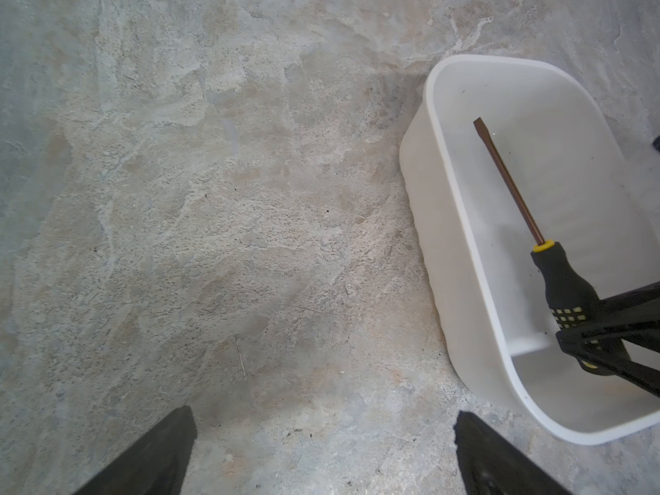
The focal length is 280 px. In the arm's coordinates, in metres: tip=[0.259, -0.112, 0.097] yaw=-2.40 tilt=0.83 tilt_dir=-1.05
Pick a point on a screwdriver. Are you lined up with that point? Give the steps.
Screwdriver: at (571, 296)
Where the gripper would land if lowered vertically: (300, 381)
Gap right in the image ≈ 0.196 m
Gap up in the image ≈ 0.052 m
Image right, in the arm's axes = (cos(yaw), sin(yaw)) = (cos(-2.40), sin(-2.40)) = (-0.737, -0.675)
Image up, in the arm's axes = (-sin(yaw), cos(yaw)) = (0.675, -0.737)
Move = gap right × image right + gap up × image up = 0.196 × (-0.737, -0.675) + 0.052 × (0.675, -0.737) = (-0.109, -0.171) m
Target = tip + move = (0.259, -0.112) + (-0.109, -0.171) = (0.150, -0.283) m
Distance to move = √((-0.109)² + (-0.171)²) = 0.203 m
Lined up (within 0.02 m)? 0.203 ≥ 0.02, so no
